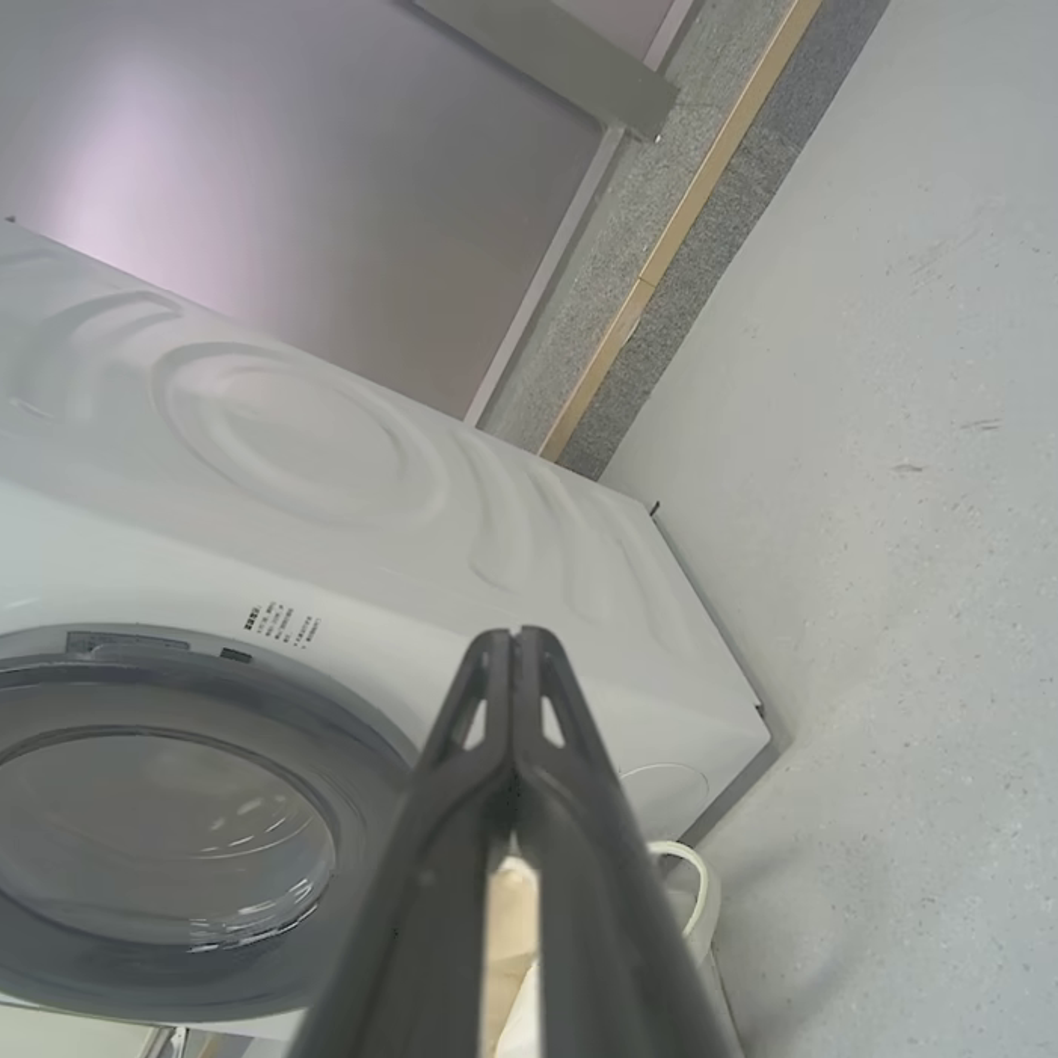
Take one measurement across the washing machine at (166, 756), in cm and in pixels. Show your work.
Actual size ≈ 66.2 cm
Opposite edges: (127, 1018), (233, 324)
Size in pixels = √((233 − 127)² + (1018 − 324)²) = 702 px
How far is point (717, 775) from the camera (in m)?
0.66
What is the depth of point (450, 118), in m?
1.17
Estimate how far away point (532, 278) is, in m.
1.30
